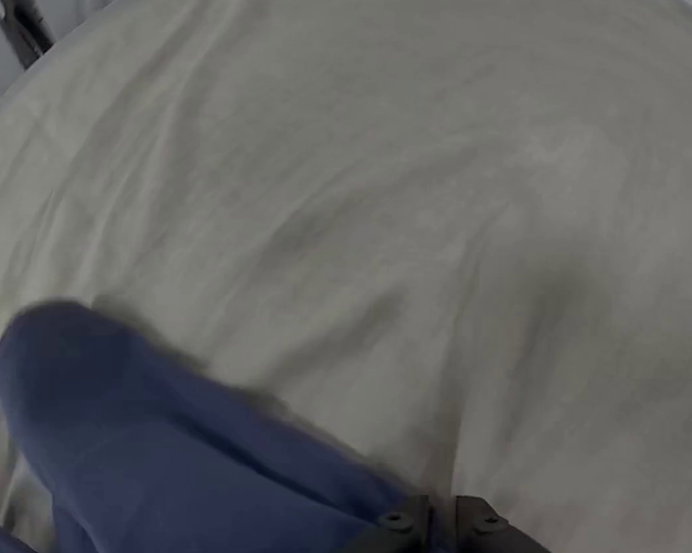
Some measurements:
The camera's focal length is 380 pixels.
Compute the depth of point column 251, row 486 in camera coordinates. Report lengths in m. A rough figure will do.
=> roughly 0.11 m
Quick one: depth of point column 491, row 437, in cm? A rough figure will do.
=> roughly 11 cm
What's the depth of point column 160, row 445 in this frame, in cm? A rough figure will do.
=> roughly 12 cm
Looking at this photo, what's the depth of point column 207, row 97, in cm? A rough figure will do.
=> roughly 24 cm
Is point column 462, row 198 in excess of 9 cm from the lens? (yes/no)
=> yes
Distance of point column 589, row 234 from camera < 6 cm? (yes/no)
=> no
